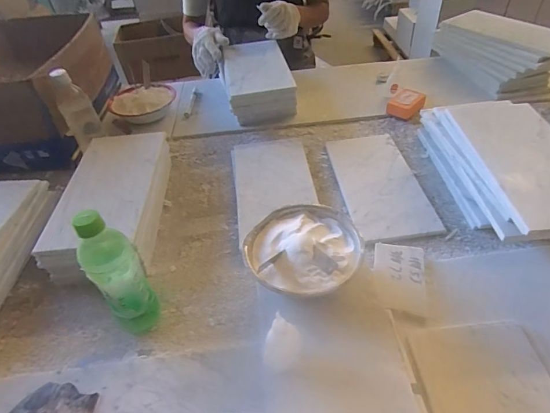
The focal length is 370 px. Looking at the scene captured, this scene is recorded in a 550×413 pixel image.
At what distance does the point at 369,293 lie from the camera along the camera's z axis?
0.458 metres

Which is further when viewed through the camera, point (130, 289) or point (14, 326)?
point (14, 326)

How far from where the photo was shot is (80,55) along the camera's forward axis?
2.737 feet

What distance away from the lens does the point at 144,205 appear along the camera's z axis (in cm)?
61.4

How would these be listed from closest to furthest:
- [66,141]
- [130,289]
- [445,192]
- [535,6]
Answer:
[130,289]
[445,192]
[66,141]
[535,6]

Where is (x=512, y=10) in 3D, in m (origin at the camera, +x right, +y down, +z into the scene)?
(1.431, -1.180, 2.192)

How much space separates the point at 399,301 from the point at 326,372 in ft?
0.607

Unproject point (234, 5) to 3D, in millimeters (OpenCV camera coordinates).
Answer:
(-121, -602, 1117)

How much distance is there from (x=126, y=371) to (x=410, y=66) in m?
1.030

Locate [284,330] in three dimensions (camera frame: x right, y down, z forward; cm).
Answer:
(1.0, 12.2, 36.5)

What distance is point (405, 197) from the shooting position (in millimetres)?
692

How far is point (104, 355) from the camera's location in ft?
1.720

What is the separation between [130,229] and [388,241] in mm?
414

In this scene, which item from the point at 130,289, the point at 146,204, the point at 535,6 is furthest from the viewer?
the point at 535,6

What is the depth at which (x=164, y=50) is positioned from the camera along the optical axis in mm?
1856

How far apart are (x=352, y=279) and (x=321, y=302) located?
0.053 meters

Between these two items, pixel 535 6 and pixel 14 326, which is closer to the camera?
pixel 14 326

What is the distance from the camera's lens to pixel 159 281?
0.613 metres

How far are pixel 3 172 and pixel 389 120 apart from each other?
0.878m

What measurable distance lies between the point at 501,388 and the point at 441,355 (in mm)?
73

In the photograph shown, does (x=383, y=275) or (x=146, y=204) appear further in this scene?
(x=146, y=204)

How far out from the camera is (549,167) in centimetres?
53.9

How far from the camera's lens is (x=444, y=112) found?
0.680 metres
